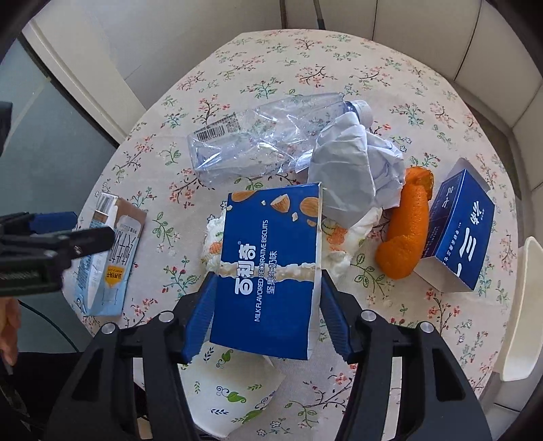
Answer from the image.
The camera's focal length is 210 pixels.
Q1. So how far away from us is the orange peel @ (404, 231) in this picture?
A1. The camera's distance to the orange peel @ (404, 231) comes out to 133 mm.

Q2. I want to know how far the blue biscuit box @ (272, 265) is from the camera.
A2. The camera depth at the blue biscuit box @ (272, 265) is 105 mm.

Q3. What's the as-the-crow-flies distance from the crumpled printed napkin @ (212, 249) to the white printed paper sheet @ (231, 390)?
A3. The vector from the crumpled printed napkin @ (212, 249) to the white printed paper sheet @ (231, 390) has a length of 109 mm.

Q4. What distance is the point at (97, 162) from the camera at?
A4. The range from the camera to the point at (97, 162) is 265 mm.

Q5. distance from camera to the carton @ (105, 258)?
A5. Seen from the camera, the carton @ (105, 258) lies at a depth of 150 mm.

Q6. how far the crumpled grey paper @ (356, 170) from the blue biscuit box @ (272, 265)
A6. Taking depth into account, the crumpled grey paper @ (356, 170) and the blue biscuit box @ (272, 265) are 70 mm apart.

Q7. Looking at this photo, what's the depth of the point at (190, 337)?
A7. In camera coordinates, the point at (190, 337) has a depth of 69 mm.

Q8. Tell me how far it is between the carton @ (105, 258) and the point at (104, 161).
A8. As the crow flies, the carton @ (105, 258) to the point at (104, 161) is 238 mm.

